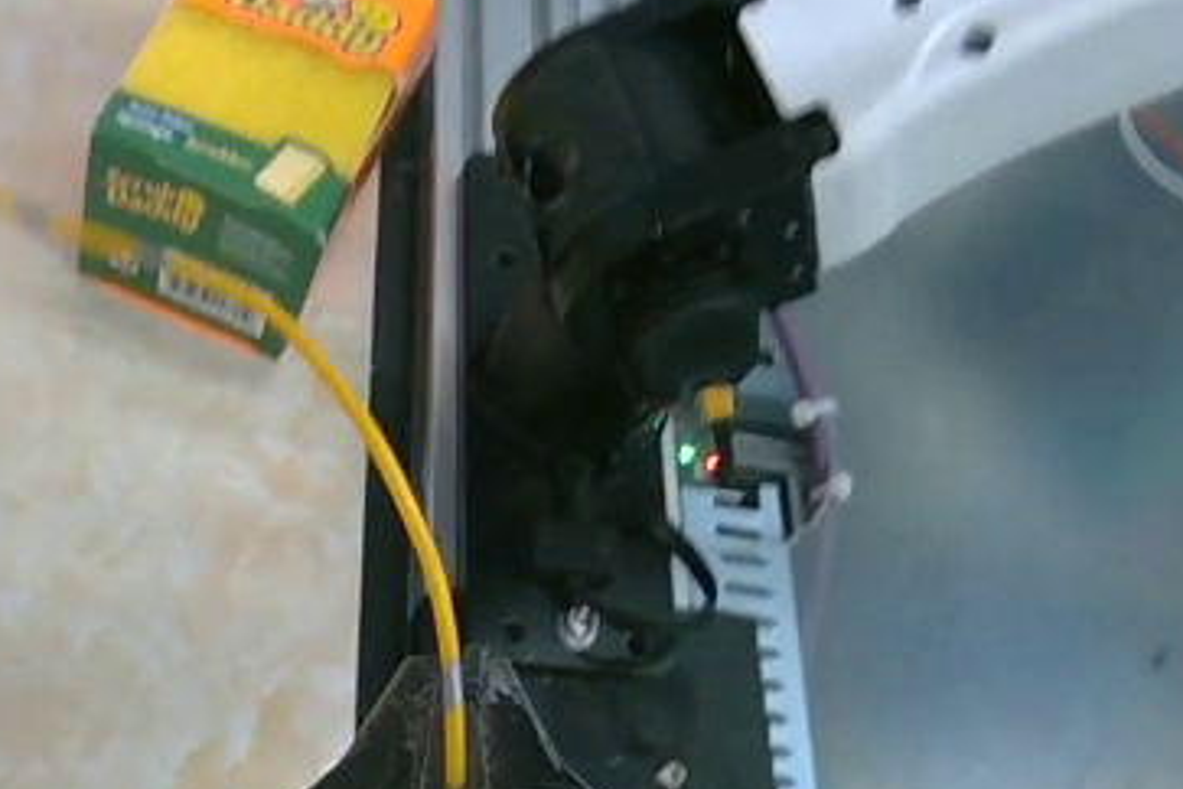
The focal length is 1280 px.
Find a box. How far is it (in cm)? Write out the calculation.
Pixel: (242, 128)
Edge pixels: (135, 58), (359, 172)
Apparent span = sqrt((359 - 135)^2 + (172 - 58)^2) = 251 px
Actual span ≈ 7.1 cm
Distance from the camera = focal length * actual span / apparent span = 1280 * 7.1 / 251 = 36.2 cm
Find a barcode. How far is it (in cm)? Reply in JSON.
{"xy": [177, 285], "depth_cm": 39.3}
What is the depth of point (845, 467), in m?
0.46
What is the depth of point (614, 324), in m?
0.32
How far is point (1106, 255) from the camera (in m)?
0.56
